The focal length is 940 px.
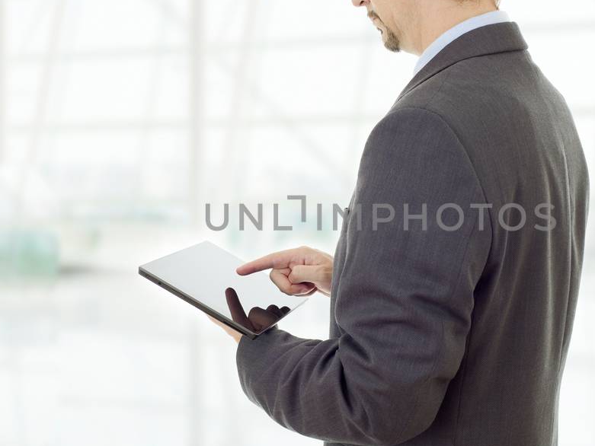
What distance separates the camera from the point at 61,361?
24.6ft

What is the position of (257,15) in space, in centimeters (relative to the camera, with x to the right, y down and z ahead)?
(-80, -428, 1955)

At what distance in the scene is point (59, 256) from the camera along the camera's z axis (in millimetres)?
17050

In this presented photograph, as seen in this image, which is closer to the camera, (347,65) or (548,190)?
(548,190)

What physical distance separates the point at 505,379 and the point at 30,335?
8235 millimetres

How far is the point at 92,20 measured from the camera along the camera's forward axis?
20671 mm

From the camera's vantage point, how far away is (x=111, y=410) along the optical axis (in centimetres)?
580

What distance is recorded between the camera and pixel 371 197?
4.00 ft

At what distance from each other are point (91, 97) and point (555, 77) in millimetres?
9554

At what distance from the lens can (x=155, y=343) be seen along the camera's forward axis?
8.49m

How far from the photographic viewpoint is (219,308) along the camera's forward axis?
1.40 meters

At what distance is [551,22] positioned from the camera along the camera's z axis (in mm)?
17278

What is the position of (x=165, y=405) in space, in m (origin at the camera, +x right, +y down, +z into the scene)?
(-0.81, 1.13, 5.97)

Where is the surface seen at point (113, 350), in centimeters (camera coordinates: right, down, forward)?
(-153, 107, 809)

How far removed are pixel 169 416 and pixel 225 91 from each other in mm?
14779

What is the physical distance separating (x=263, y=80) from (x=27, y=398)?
1398cm

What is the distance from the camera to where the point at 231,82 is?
1974 cm

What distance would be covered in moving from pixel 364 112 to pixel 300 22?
8.11 ft

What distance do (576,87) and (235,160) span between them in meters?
7.24

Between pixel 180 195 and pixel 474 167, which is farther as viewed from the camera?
pixel 180 195

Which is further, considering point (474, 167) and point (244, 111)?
point (244, 111)
